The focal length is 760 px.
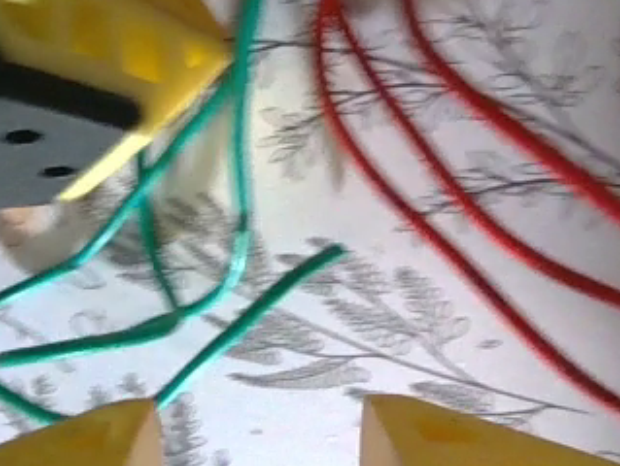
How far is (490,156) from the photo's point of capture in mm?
143

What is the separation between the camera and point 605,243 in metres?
0.141

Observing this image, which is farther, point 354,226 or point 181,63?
point 354,226

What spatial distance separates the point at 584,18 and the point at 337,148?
51 mm

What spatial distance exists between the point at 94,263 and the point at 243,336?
0.125ft

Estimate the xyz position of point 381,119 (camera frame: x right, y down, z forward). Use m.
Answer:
(0.014, -0.022, 0.147)

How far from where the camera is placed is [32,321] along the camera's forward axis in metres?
0.177

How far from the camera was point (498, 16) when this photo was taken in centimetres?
13.8

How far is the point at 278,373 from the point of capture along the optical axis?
0.533 feet

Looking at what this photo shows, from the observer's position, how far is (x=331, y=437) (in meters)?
0.162

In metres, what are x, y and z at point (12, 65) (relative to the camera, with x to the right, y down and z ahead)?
(-0.039, -0.022, 0.095)

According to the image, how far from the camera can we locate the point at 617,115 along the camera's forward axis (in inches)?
5.35

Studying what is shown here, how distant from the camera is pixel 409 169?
0.147 meters

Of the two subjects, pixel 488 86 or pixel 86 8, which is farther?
pixel 488 86

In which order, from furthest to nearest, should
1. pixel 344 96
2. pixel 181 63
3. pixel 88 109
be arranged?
pixel 344 96 > pixel 181 63 > pixel 88 109

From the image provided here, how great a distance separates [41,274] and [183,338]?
0.122 feet

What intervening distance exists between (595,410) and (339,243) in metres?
0.056

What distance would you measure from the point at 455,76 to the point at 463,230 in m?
0.029

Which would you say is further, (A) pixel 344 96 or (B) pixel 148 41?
(A) pixel 344 96

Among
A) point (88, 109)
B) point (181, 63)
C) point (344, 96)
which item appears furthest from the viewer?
point (344, 96)

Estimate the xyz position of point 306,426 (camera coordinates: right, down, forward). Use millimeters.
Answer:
(-1, 40, 163)

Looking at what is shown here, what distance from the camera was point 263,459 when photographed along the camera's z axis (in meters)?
0.167

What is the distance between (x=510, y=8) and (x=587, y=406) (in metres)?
0.074
